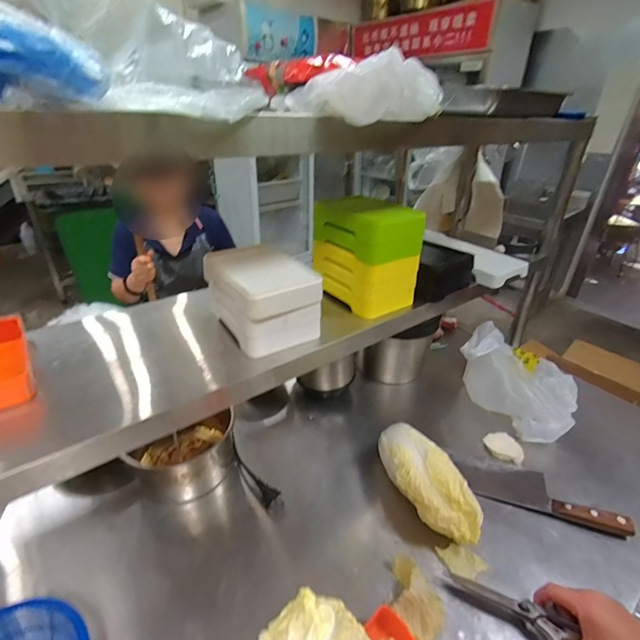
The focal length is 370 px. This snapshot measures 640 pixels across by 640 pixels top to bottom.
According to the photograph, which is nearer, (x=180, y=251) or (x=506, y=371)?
(x=506, y=371)

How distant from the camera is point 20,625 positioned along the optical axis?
44.3 cm

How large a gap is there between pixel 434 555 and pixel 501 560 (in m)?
0.098

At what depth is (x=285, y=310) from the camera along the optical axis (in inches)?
19.38

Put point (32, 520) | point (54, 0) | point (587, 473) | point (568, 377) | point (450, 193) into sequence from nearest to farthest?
1. point (54, 0)
2. point (32, 520)
3. point (587, 473)
4. point (568, 377)
5. point (450, 193)

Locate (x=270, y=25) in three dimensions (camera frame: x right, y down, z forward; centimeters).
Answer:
(-30.9, -182.2, 226.9)

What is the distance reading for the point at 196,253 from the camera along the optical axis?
4.543ft

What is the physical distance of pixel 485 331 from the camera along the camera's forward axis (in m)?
0.848

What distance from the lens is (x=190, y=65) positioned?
0.405 m

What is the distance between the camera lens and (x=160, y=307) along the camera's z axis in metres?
0.702

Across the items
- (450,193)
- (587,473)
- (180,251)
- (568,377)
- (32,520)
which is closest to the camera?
(32,520)

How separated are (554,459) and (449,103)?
0.737m

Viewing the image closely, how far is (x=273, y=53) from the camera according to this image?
2.343 m

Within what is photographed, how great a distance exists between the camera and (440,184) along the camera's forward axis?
1.061m

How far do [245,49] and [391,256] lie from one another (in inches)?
95.94

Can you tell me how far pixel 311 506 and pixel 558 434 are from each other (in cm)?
51.3

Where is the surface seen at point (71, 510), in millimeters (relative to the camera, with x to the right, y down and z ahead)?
(-427, 328, 632)

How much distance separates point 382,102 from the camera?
391 millimetres

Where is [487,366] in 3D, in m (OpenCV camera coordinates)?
(0.362, 0.101, 0.793)

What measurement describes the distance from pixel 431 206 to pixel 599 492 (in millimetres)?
809

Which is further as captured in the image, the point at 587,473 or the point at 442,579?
the point at 587,473

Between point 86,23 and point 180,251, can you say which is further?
point 180,251

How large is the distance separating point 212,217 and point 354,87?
116.9 cm
